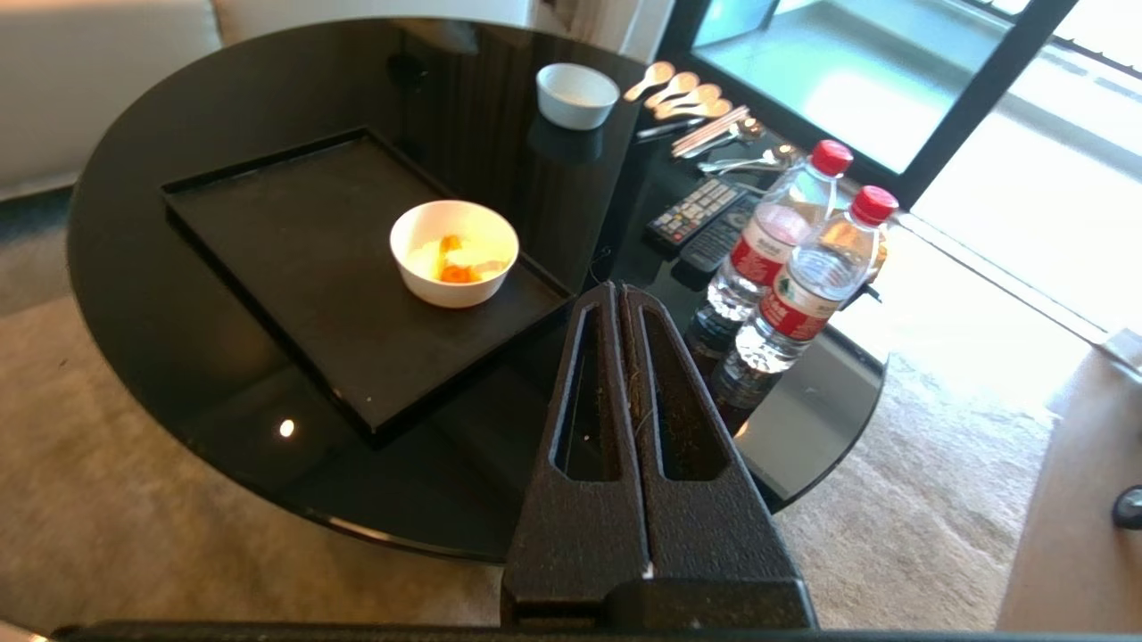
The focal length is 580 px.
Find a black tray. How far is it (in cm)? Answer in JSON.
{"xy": [283, 217], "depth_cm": 59.1}
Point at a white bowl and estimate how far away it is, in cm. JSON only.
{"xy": [438, 219], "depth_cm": 59.6}
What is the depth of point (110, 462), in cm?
81.4
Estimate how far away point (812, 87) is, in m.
2.02
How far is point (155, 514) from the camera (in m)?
0.78
